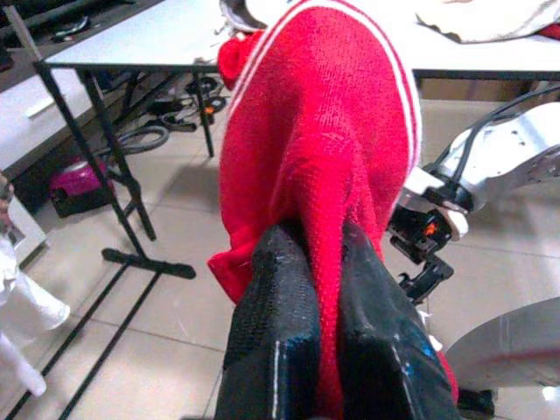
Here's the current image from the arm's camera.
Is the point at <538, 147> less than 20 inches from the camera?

yes

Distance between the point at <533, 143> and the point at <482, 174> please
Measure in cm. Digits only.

5

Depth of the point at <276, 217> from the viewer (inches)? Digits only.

4

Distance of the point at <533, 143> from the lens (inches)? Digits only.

12

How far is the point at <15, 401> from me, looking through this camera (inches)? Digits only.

37

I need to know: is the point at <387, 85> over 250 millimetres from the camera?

no

